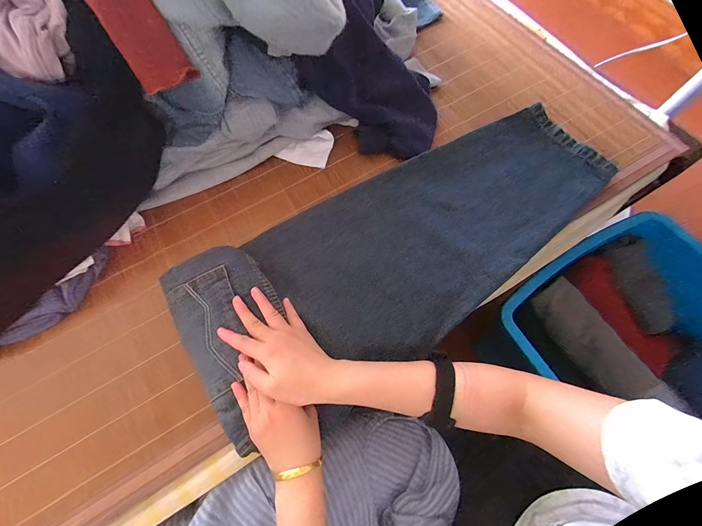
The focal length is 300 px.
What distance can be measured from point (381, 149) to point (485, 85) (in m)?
0.25

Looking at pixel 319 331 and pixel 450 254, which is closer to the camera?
pixel 319 331

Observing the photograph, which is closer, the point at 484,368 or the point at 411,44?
the point at 484,368

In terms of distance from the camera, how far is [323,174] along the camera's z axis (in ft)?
1.71

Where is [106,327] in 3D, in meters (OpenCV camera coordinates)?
(-0.353, 0.093, 0.431)

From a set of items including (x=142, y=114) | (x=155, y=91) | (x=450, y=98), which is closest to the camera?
(x=155, y=91)

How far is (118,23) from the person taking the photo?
1.133ft

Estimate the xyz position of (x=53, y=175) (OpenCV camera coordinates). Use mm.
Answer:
(-422, -124, 423)

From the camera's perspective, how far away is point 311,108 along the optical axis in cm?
51.5

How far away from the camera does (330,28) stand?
392 millimetres

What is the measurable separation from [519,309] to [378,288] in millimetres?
434

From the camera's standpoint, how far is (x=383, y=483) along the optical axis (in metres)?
0.40

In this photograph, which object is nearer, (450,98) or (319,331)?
(319,331)

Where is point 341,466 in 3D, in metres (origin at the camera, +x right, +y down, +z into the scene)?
(-0.013, 0.272, 0.399)

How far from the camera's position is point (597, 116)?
556mm

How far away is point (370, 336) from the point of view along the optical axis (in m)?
0.40

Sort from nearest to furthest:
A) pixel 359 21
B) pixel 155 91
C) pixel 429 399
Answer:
pixel 429 399 < pixel 155 91 < pixel 359 21

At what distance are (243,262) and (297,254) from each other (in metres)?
0.08

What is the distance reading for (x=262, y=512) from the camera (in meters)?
0.36

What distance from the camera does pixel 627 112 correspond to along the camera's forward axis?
0.53m

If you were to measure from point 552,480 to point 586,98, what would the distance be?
2.092 ft

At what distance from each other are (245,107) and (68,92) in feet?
0.72

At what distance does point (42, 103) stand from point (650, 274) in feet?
3.79
